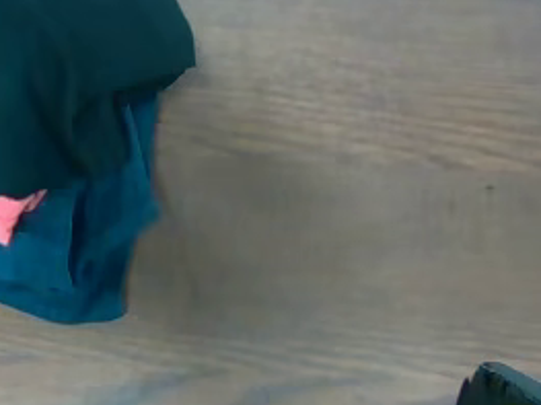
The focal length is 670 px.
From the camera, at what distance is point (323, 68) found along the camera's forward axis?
634 mm

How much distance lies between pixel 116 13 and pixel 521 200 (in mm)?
370

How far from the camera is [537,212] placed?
1.969 feet

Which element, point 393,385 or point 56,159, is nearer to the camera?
point 56,159

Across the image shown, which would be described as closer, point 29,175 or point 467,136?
point 29,175

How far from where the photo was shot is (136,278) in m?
0.530

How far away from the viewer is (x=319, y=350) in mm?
528

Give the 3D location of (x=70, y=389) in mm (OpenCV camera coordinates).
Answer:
(-150, 140, 489)

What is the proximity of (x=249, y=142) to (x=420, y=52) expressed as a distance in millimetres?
190

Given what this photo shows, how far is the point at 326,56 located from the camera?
25.18 inches

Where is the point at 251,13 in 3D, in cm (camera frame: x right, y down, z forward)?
(-2.0, -18.4, 65.0)

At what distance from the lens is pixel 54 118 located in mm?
423

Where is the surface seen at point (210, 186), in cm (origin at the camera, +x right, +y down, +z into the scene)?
(-5.3, -1.4, 57.2)

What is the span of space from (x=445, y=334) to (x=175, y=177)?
244 mm

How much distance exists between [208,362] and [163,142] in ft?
0.632

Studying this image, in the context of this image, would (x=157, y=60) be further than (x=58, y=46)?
Yes

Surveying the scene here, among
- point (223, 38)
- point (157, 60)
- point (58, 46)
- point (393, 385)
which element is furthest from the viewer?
point (223, 38)

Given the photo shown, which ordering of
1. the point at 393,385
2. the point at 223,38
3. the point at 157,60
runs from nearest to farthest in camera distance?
1. the point at 157,60
2. the point at 393,385
3. the point at 223,38

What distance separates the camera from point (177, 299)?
1.733ft

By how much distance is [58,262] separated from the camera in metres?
0.437

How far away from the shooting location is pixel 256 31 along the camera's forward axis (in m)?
0.641

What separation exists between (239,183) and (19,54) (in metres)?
0.231

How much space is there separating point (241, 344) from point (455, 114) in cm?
28.4
